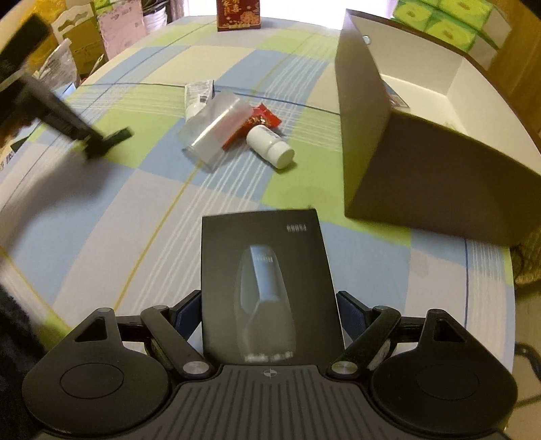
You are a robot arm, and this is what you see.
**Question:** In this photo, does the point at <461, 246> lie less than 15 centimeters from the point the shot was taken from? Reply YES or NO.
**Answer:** NO

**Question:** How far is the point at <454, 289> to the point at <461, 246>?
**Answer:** 5.2 centimeters

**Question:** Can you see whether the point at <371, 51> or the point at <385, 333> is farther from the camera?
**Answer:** The point at <371, 51>

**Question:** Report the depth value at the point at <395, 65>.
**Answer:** 34.1 centimeters

